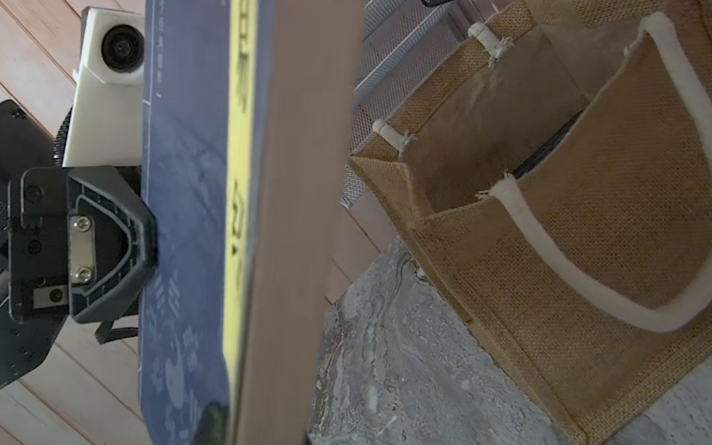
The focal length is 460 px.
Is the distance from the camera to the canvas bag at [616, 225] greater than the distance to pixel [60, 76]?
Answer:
No.
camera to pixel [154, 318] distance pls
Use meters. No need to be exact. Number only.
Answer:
0.16
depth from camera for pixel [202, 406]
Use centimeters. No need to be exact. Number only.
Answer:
12
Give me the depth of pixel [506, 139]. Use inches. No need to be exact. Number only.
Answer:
20
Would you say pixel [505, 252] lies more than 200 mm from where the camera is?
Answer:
Yes.
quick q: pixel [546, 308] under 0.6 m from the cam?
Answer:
Yes.
